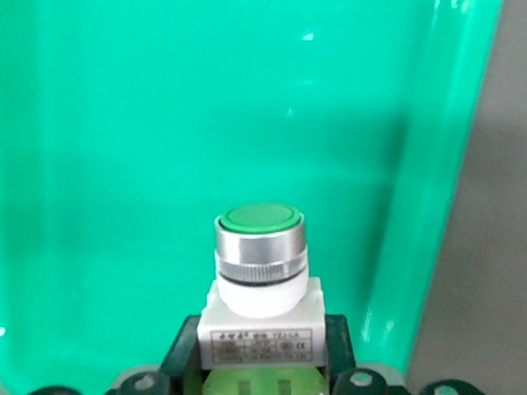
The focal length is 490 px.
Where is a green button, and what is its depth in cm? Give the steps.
Position in the image: (256, 218)
Edge pixels: (221, 218), (301, 218)
Apparent span = 301 − 221 = 80 px
Physical span ≈ 2.4 cm
Depth = focal length × physical span ÷ apparent span = 490 × 2.4 ÷ 80 = 14.7 cm
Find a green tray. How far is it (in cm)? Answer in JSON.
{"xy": [191, 44], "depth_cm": 27.0}
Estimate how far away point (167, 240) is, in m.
0.310
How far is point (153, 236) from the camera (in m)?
0.309
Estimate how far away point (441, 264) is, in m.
0.306
